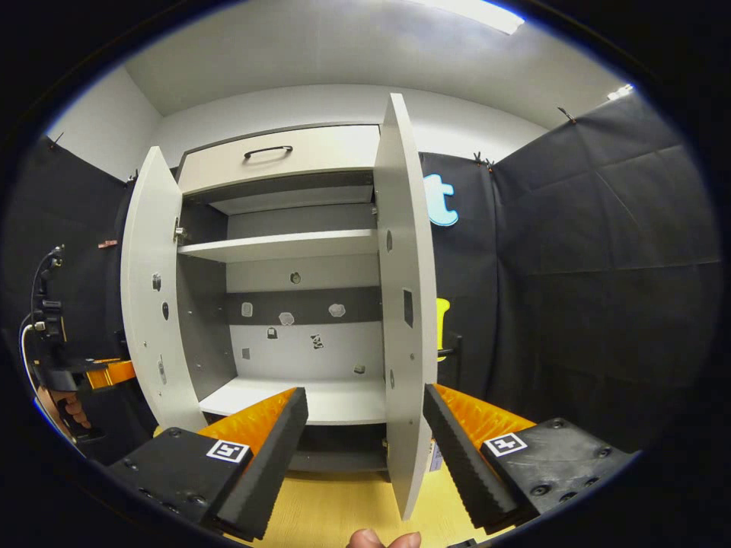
Not the pixel distance, the real one: how far is point <371, 291> from the shoe cabinet @ <289, 304>? (in m) Reply in plain English.

Best guess: 0.261 m.

Which sits closer to the camera, point <384, 230> or the shoe cabinet @ <289, 304>, in this frame? Reply in plain English.

Pretty sure it's point <384, 230>.

Find the depth of point <285, 108>. (in m) Reply in plain English.

Its depth is about 1.045 m.

Compute the depth of point <350, 207> in camera coordinates. (in m) Reply in plain English.

It's about 0.751 m away.

In this image, which is closer: point <371, 291> or point <453, 316>? Reply in plain English.

Closer: point <371, 291>

Which is the closer of the two, point <310, 431> or point <432, 178>? Reply in plain English.

That would be point <310, 431>.

